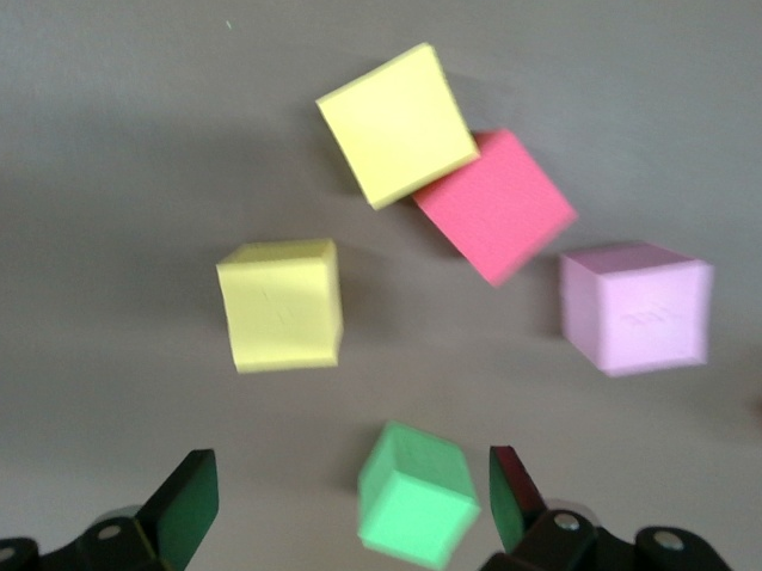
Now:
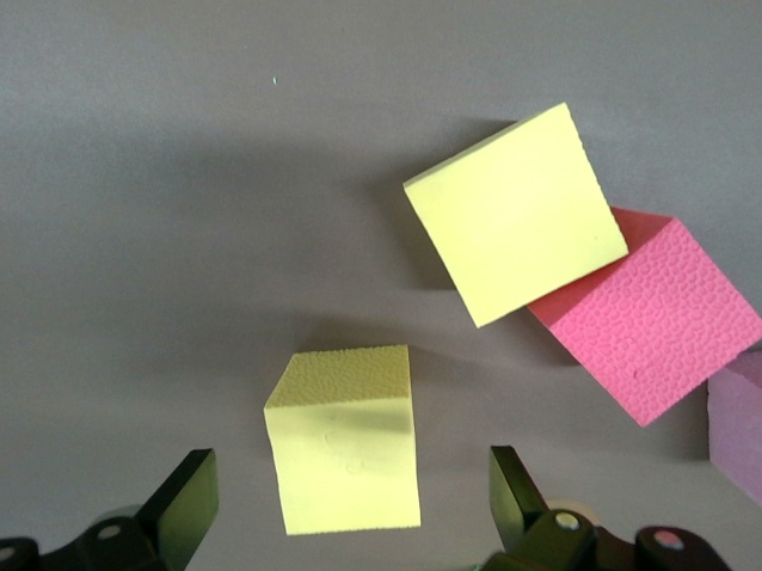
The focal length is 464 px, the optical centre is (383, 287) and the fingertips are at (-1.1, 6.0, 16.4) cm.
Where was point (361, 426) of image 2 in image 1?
[289, 282]
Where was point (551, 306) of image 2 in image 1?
[428, 197]
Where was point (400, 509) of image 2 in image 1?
[319, 349]
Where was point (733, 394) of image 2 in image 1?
[570, 275]
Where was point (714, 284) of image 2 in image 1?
[537, 180]
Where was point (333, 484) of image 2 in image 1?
[270, 329]
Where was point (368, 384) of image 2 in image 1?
[295, 252]
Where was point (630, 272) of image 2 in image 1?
[480, 171]
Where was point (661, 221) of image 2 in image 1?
[502, 134]
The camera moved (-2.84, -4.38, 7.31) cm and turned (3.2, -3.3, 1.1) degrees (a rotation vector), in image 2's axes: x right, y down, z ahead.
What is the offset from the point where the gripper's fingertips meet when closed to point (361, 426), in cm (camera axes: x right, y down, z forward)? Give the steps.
In image 1: (289, 282)
Lens distortion: small
Without the rotation = (289, 282) rotated by (-3.2, 3.3, -1.1) degrees = (317, 309)
Parallax in y = 309 − 426 = -117 px
Pixels from centre = 309 − 287 = 22 px
Depth = (focal length × move down − pixels from centre × move ahead) ÷ parallax = (464 × (-4.38) − 22 × 7.31) ÷ (-117) = (-2032.32 − 160.82) ÷ (-117) = -2193.14 ÷ (-117) = 18.7 cm
Right of the camera = (x − centre x) × depth ÷ focal length = (361 − 383) × 18.7 ÷ 464 = -0.9 cm
Down from the camera = (y − centre y) × depth ÷ focal length = (426 − 287) × 18.7 ÷ 464 = 5.6 cm
Offset = (right, down, depth) − fingertips = (-0.9, 5.6, 18.7) − (-1.1, 6.0, 16.4) = (0.2, -0.4, 2.3) cm
Would the fingertips close on that exact spot? no
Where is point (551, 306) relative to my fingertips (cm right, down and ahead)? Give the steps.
In image 1: (428, 197)
Lens distortion: small
Without the rotation = (428, 197) rotated by (-3.2, 3.3, -1.1) degrees = (453, 222)
Parallax in x = 453 − 551 = -98 px
Pixels from centre = 453 − 383 = 70 px
Depth = (focal length × move right − pixels from centre × move ahead) ÷ parallax = (464 × (-2.84) − 70 × 7.31) ÷ (-98) = (-1317.76 − 511.7) ÷ (-98) = -1829.46 ÷ (-98) = 18.7 cm
Right of the camera = (x − centre x) × depth ÷ focal length = (551 − 383) × 18.7 ÷ 464 = 6.8 cm
Down from the camera = (y − centre y) × depth ÷ focal length = (306 − 287) × 18.7 ÷ 464 = 0.8 cm
Offset = (right, down, depth) − fingertips = (6.8, 0.8, 18.7) − (-1.1, 6.0, 16.4) = (7.9, -5.2, 2.3) cm
Would the fingertips close on that exact spot? no
